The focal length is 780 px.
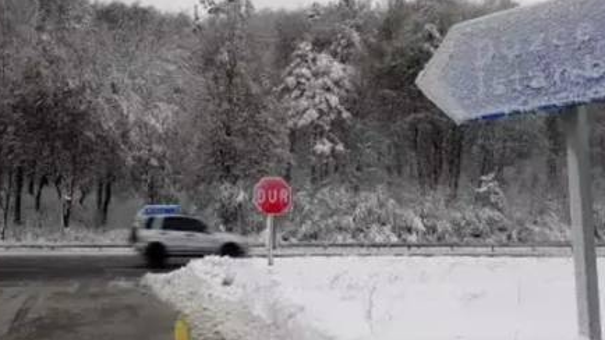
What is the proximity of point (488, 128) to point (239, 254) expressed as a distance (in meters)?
24.8

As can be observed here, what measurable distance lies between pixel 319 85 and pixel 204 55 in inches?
295

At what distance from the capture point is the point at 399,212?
39614mm

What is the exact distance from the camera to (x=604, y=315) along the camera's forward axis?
8.47 m

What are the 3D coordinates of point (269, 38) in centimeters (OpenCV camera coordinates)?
(-249, -1000, 5873)

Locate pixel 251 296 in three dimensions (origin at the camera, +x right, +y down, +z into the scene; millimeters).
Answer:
(-769, 1900, 11763)

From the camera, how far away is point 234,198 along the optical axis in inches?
1542

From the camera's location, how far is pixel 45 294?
555 inches

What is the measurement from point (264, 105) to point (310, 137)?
726 centimetres

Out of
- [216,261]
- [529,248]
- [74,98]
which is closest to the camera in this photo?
[216,261]

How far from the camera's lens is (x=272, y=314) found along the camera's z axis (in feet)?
32.6

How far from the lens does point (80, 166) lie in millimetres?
40657

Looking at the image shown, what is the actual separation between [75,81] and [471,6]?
25.7 meters

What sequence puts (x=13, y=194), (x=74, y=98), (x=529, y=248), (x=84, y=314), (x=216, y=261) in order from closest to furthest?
1. (x=84, y=314)
2. (x=216, y=261)
3. (x=529, y=248)
4. (x=74, y=98)
5. (x=13, y=194)

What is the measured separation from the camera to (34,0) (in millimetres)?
53819

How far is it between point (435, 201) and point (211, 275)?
27327 millimetres

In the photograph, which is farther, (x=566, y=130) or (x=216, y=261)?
(x=216, y=261)

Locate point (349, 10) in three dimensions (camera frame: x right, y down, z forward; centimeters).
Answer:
(320, -1095, 5310)

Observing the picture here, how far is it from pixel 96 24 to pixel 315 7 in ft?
54.9

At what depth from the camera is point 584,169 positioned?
6.06 meters

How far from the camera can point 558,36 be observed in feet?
19.4

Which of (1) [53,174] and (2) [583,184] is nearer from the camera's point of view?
(2) [583,184]

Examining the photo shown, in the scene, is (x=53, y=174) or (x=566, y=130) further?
(x=53, y=174)
